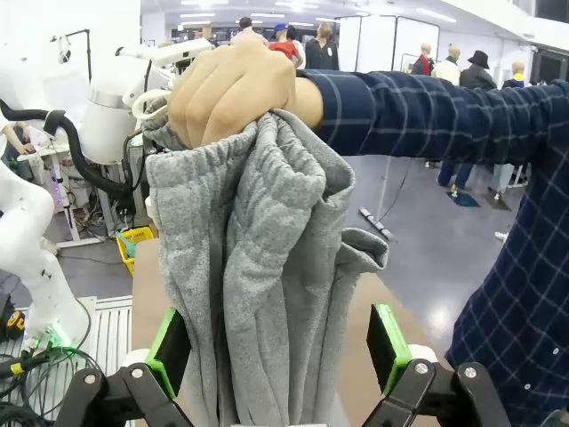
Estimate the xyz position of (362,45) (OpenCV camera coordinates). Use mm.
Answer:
(1385, -3165, 5119)

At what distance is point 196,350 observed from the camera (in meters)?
0.132

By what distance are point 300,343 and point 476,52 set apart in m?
3.658

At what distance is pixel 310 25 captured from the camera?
4.921 m

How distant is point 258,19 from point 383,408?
5.796m

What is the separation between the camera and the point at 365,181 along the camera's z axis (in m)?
3.422

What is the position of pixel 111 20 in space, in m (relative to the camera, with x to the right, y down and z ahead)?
(-1.841, -2.131, 2.582)

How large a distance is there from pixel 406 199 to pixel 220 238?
323.8 centimetres

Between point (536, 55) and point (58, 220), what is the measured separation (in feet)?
22.444

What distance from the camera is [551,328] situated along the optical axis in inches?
14.18

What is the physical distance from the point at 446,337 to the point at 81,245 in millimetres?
2667

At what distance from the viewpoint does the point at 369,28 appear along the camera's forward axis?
15.928 feet

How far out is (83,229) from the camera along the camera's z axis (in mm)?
2269

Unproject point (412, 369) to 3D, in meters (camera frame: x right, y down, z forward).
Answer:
(0.042, 0.049, 0.093)

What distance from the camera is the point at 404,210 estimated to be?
2923 mm

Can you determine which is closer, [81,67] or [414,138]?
[414,138]

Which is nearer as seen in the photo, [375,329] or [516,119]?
[375,329]

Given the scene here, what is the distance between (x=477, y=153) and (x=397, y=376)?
1.199ft

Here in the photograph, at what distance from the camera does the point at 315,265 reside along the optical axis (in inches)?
5.48

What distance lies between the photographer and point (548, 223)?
14.65 inches

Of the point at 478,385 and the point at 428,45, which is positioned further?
the point at 428,45

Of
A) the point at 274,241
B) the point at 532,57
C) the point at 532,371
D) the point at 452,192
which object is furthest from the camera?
the point at 532,57

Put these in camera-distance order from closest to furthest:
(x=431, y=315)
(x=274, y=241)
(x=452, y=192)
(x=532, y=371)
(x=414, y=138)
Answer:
(x=274, y=241) < (x=414, y=138) < (x=532, y=371) < (x=431, y=315) < (x=452, y=192)
